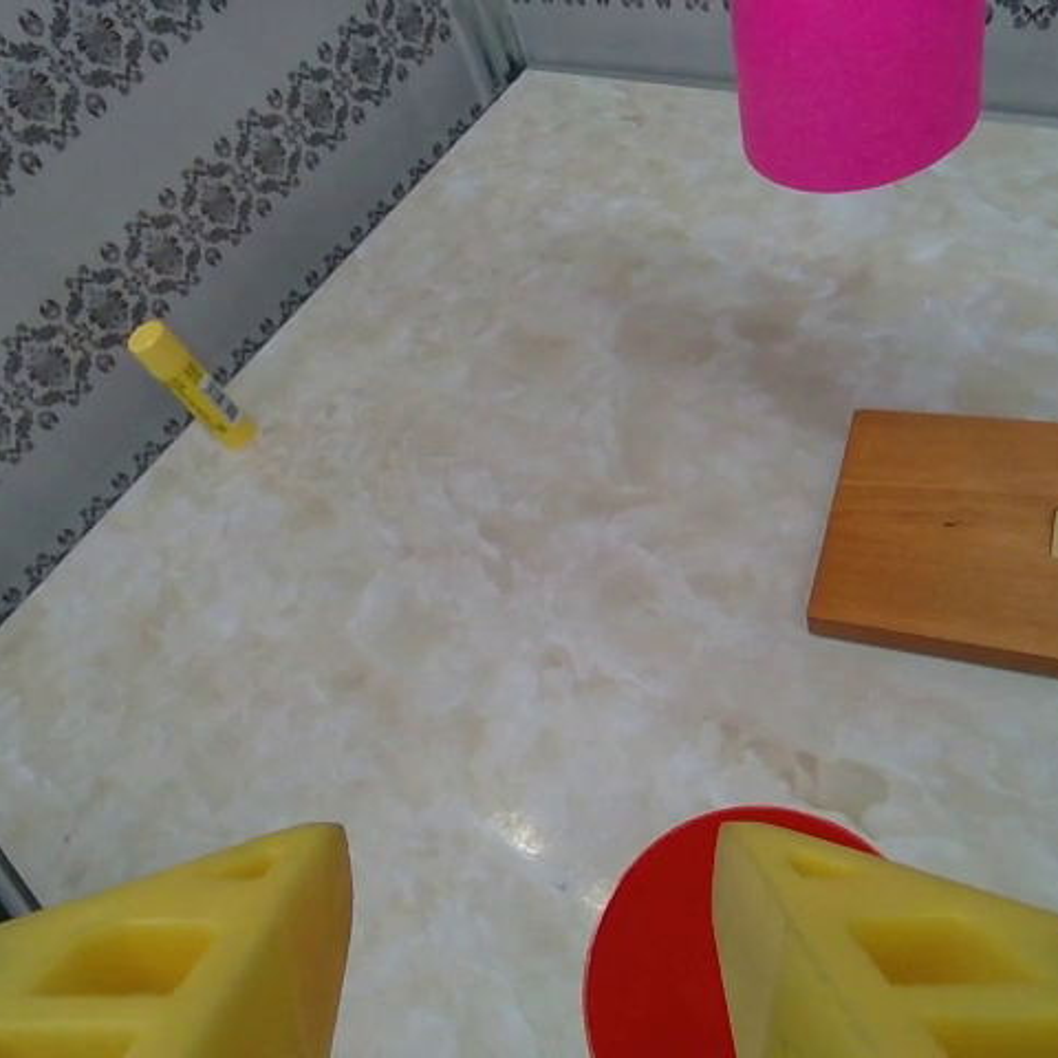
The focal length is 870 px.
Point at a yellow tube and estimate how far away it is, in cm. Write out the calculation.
Position in the image: (157, 347)
Endpoints: (138, 328), (251, 440)
Apparent span = √((251 − 138)² + (440 − 328)²) = 159 px
True span ≈ 10.6 cm
Depth = focal length × true span ÷ apparent span = 870 × 10.6 ÷ 159 = 58.0 cm
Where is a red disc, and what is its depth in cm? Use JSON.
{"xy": [655, 1003], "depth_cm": 20.1}
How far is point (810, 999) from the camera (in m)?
0.065
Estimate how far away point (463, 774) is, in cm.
42.5
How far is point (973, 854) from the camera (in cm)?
33.6
